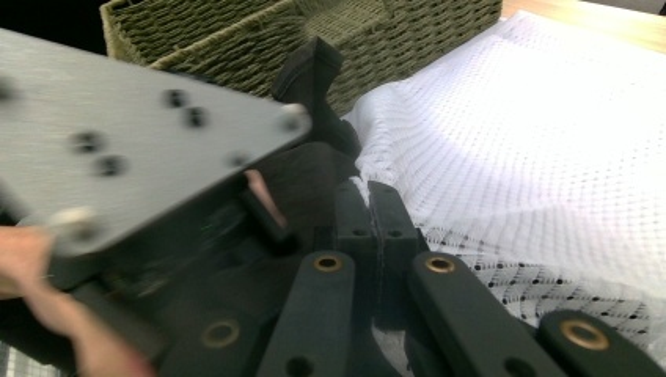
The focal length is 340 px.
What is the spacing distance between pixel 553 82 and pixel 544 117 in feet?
0.14

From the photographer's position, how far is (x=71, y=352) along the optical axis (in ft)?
1.45

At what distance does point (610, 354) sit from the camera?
0.199ft

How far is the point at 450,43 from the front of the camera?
0.36m

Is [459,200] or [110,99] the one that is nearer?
[110,99]

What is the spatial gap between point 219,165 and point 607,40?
0.37 meters

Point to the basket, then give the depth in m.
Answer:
(407,40), 0.334 m

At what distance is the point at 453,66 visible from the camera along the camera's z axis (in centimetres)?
34.6

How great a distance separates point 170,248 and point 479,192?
21.1cm

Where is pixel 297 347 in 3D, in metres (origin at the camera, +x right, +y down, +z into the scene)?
(-0.006, 0.029, 0.062)

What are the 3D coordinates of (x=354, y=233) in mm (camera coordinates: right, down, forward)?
(6, 13, 101)

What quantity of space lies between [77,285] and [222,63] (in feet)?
0.72

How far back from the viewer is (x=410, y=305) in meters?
0.09

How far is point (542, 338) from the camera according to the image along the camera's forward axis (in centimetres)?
6.7

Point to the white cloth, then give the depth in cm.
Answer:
(542,148), 25.3 cm

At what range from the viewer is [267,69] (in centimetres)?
28.6

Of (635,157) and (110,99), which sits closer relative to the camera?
(110,99)

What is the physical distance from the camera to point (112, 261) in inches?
3.40

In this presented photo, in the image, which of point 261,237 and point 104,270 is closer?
point 104,270
